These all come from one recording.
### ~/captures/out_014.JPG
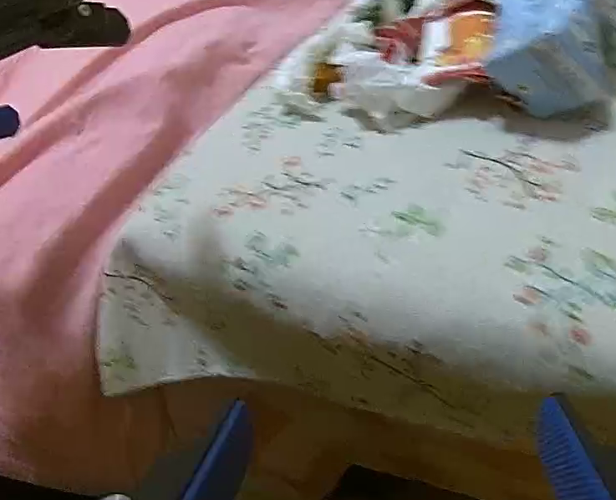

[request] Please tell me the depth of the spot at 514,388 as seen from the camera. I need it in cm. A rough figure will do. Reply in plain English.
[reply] The depth of the spot at 514,388 is 16 cm.
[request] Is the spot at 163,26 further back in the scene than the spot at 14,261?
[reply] Yes
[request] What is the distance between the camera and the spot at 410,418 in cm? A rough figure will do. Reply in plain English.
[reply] From where the picture was taken, the spot at 410,418 is about 22 cm away.
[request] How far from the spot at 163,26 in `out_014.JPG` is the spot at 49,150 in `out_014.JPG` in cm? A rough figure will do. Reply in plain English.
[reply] The actual distance between the spot at 49,150 in `out_014.JPG` and the spot at 163,26 in `out_014.JPG` is close to 15 cm.
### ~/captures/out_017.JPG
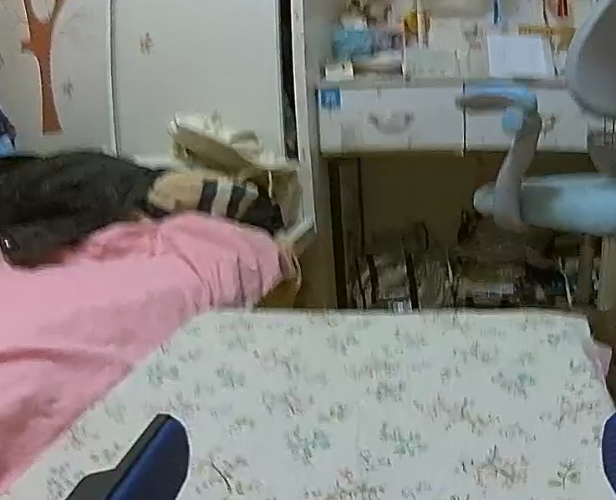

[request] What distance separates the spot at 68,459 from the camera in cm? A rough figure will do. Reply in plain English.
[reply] In camera coordinates, the spot at 68,459 has a depth of 40 cm.
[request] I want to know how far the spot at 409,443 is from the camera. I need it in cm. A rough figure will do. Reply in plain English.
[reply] Along the camera's viewing axis, the spot at 409,443 is 40 cm out.
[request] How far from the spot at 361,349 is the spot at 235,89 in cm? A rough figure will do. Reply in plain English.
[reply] The straight-line distance between the spot at 235,89 and the spot at 361,349 is 108 cm.
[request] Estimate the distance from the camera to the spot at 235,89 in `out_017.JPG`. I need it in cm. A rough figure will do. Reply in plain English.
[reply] The image puts the spot at 235,89 in `out_017.JPG` at a depth of 145 cm.
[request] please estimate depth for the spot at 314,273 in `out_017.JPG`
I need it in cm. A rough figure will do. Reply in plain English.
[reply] The spot at 314,273 in `out_017.JPG` appears at a camera distance of 156 cm.
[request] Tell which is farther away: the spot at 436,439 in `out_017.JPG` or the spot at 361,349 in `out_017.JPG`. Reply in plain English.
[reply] Between the spot at 361,349 in `out_017.JPG` and the spot at 436,439 in `out_017.JPG`, the one that lies farther from the camera is the spot at 361,349 in `out_017.JPG`.
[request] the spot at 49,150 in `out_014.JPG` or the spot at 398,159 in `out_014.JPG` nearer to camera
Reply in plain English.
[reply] Of the spot at 398,159 in `out_014.JPG` and the spot at 49,150 in `out_014.JPG`, the one nearer the lens is the spot at 398,159 in `out_014.JPG`.
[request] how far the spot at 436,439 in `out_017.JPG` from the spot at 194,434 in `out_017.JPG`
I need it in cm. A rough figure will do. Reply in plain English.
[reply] A string stretched from the spot at 436,439 in `out_017.JPG` to the spot at 194,434 in `out_017.JPG` would measure 22 cm.
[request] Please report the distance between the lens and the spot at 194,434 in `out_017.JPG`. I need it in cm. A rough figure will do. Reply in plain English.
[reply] Relative to the camera, the spot at 194,434 in `out_017.JPG` sits at a depth of 44 cm.
